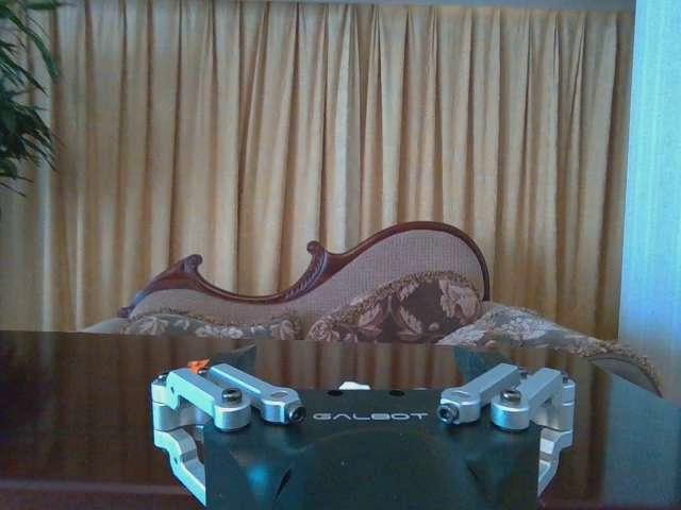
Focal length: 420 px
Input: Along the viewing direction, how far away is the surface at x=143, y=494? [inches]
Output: 12.4 inches
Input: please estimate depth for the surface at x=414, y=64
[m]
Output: 2.449 metres
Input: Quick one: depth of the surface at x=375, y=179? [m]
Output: 2.475 metres
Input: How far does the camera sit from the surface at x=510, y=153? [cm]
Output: 246.4 centimetres
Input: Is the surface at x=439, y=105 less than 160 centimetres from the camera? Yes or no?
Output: no
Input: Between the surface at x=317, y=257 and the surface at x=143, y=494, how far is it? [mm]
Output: 1644 millimetres
